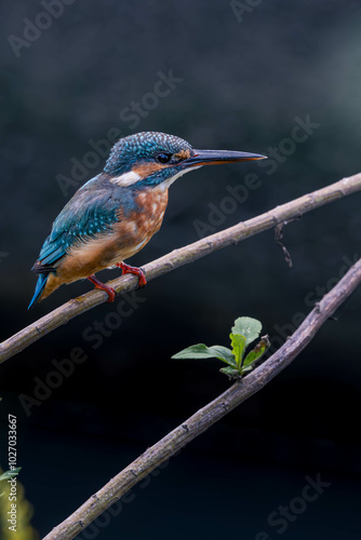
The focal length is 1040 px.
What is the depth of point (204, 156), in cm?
47.6
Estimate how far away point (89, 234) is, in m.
0.49
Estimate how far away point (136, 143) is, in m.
0.47
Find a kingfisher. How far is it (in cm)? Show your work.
Location: (119, 210)
Edge pixels: (30, 302), (188, 143)
Apparent size = sqrt((188 - 30)^2 + (302 - 143)^2) = 224 px
Actual size: about 10.5 cm
Distance from the camera = focal length * actual size / apparent size = 1040 * 10.5 / 224 = 48.8 cm
